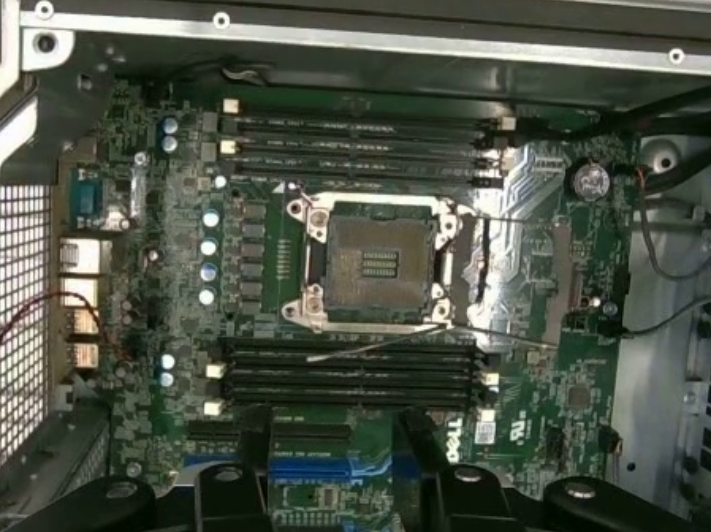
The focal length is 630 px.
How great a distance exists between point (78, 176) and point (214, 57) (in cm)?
9.5

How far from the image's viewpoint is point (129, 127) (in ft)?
1.026

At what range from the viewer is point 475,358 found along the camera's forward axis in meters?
0.352

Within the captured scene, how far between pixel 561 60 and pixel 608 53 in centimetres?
1.5

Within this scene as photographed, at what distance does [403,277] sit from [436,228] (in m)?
0.032

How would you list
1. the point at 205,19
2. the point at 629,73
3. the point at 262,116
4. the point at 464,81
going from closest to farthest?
1. the point at 205,19
2. the point at 629,73
3. the point at 464,81
4. the point at 262,116

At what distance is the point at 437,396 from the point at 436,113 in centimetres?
15.5

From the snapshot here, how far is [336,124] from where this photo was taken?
0.327 meters

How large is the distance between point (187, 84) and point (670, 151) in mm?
277

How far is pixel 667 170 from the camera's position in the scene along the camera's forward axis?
373 millimetres

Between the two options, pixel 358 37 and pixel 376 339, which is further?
pixel 376 339

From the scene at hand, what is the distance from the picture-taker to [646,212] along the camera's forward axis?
14.58 inches

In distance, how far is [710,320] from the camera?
1.269 feet

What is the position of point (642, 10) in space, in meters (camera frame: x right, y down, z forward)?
(0.086, -0.077, 0.190)

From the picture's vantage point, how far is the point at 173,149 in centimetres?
31.4

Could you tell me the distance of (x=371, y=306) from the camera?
341 millimetres

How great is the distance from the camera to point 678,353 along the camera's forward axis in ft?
1.283

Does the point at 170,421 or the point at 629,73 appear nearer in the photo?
the point at 629,73

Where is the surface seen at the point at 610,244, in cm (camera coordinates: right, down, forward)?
(14.2, -1.2, 36.0)

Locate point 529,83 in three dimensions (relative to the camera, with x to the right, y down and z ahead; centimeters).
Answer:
(6.9, -7.3, 25.1)

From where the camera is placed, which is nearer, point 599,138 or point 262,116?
point 262,116

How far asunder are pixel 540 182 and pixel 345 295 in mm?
123

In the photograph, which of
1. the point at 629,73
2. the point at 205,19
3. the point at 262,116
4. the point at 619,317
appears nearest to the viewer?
the point at 205,19
